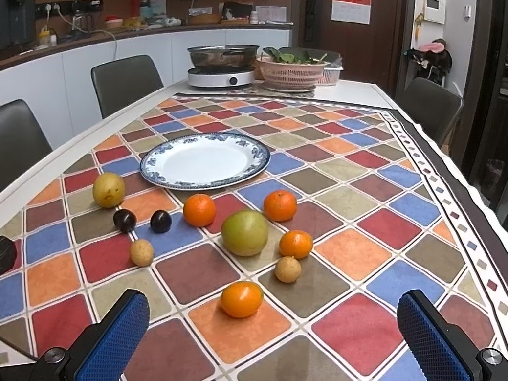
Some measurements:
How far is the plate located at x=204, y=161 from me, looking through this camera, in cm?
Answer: Estimated at 49.7 centimeters.
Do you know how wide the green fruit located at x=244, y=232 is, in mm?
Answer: Best guess: 47 millimeters.
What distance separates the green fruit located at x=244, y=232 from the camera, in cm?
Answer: That's 29.0 centimeters.
